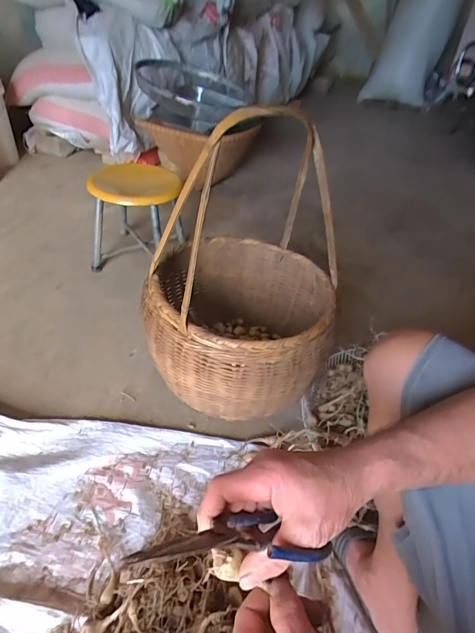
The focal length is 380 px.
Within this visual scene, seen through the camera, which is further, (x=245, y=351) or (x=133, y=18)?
(x=133, y=18)

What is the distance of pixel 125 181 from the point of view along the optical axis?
1.176 m

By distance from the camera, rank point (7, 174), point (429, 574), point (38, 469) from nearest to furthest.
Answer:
1. point (429, 574)
2. point (38, 469)
3. point (7, 174)

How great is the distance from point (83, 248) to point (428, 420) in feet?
4.237

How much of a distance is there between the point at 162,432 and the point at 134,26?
200.9 cm

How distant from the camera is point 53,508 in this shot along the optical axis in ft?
2.303

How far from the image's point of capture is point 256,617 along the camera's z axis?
28.1 cm

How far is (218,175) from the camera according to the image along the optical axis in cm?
225.9

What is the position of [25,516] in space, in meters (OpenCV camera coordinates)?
(-0.375, 0.355, 0.681)

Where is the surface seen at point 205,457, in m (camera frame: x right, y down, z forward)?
(-0.066, 0.290, 0.791)

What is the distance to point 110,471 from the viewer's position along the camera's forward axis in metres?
0.760

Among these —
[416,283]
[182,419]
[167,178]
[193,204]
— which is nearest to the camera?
[182,419]

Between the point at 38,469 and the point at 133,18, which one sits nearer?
the point at 38,469

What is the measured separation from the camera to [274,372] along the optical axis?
2.212ft

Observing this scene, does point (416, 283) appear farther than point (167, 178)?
Yes

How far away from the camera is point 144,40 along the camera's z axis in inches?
74.27

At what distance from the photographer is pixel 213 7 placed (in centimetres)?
219.1

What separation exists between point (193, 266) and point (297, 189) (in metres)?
0.262

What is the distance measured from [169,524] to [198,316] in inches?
20.15

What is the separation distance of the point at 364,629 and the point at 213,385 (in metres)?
0.447

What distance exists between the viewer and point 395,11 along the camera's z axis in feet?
7.283

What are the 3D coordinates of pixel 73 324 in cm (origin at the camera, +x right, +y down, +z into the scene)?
(-43.6, 2.1, 102.1)

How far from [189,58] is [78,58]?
58.0 centimetres
